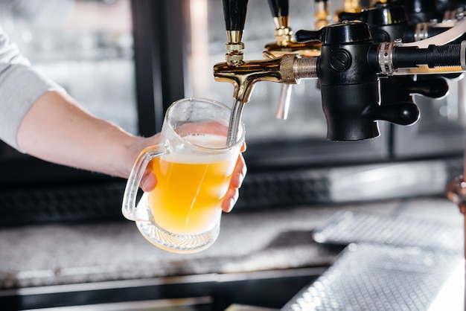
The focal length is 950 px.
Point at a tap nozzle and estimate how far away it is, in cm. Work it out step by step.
Location: (264, 73)
Opposite edges: (215, 79), (316, 65)
Size in the image = sqrt((316 - 215)**2 + (79 - 65)**2) = 102 px
Physical size ~ 10.4 cm
Depth = focal length * physical size / size in the image = 950 * 10.4 / 102 = 96.9 cm
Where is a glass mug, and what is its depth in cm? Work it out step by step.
Location: (184, 177)
Opposite edges: (162, 248), (208, 100)
Size in the image = sqrt((208 - 162)**2 + (248 - 100)**2) = 155 px
Physical size ~ 17.8 cm
Depth = focal length * physical size / size in the image = 950 * 17.8 / 155 = 109.1 cm
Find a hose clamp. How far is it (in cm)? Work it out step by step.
Location: (386, 58)
Opposite edges: (385, 42), (386, 74)
Size in the image = sqrt((386 - 385)**2 + (74 - 42)**2) = 32 px
Physical size ~ 3.0 cm
Depth = focal length * physical size / size in the image = 950 * 3.0 / 32 = 89.1 cm
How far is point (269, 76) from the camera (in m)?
0.958
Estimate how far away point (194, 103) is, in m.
1.110
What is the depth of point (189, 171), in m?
1.050
